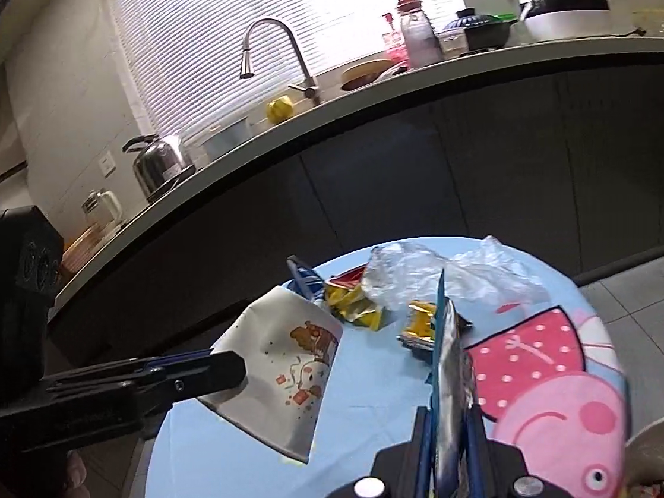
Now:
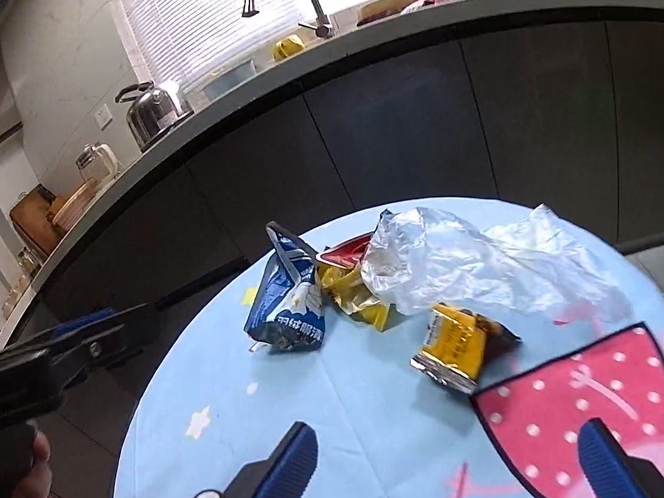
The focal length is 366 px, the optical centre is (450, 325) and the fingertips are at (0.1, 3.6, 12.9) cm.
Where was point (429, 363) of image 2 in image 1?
[409, 338]
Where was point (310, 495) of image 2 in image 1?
[329, 440]
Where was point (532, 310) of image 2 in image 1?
[474, 298]
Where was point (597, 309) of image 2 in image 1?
[522, 297]
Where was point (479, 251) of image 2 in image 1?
[440, 266]
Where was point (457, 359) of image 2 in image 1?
[428, 333]
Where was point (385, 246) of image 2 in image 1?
[377, 268]
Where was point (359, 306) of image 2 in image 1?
[360, 314]
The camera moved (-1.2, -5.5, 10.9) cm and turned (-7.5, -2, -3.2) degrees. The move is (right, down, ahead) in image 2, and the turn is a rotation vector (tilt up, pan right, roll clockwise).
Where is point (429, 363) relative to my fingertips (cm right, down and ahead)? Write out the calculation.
Same point in image 1: (409, 338)
Lens distortion: small
Corrected for the turn = (409, 338) rotated by (7.5, 2, 3.2) degrees = (422, 288)
Parallax in y = 288 - 363 = -75 px
Pixels from centre = 288 - 325 = -37 px
Depth = (focal length · move down - pixels from centre · move ahead) / parallax = (366 · (-5.5) - (-37) · 10.9) / (-75) = (-2013 - (-403.3)) / (-75) = -1609.7 / (-75) = 21.5 cm
Right of the camera = (x - centre x) · depth / focal length = (429 - 450) · 21.5 / 366 = -1.2 cm
Down from the camera = (y - centre y) · depth / focal length = (363 - 325) · 21.5 / 366 = 2.2 cm
Offset = (right, down, depth) - fingertips = (-1.2, 2.2, 21.5) - (0.1, 3.6, 12.9) = (-1.3, -1.4, 8.6) cm
Between the fingers? no
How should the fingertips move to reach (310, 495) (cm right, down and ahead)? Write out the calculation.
Same point in image 1: (329, 440)
Lens distortion: too large to triangulate
Depth by eye ≈ 20.7 cm
Right of the camera ≈ -9.1 cm
Down from the camera ≈ 11.1 cm
Offset = (right, down, depth) - fingertips = (-9.1, 11.1, 20.7) - (0.1, 3.6, 12.9) = (-9.2, 7.5, 7.8) cm
Between the fingers? no
